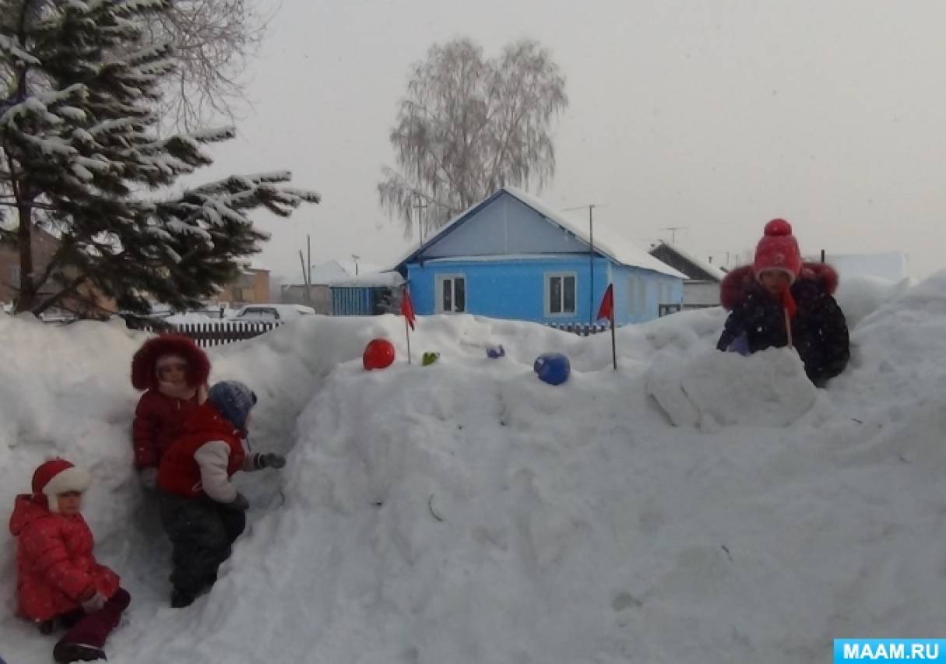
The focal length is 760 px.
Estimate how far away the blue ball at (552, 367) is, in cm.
471.5
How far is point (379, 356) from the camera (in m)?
5.277
